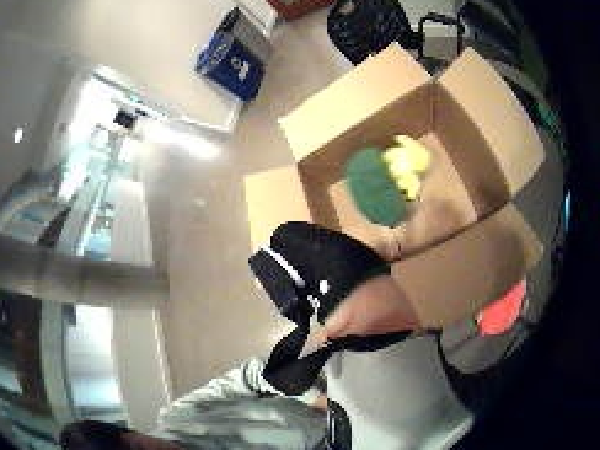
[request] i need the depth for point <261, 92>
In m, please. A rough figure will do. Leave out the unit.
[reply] 1.8
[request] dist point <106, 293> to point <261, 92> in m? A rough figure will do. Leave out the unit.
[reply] 3.2
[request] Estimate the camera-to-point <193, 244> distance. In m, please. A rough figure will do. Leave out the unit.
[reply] 2.1
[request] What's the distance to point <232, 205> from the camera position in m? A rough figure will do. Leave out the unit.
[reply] 1.8
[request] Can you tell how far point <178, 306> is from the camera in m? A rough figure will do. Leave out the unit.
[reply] 2.1
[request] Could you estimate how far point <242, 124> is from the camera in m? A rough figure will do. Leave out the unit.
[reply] 1.9
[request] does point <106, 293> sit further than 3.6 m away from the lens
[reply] Nope.
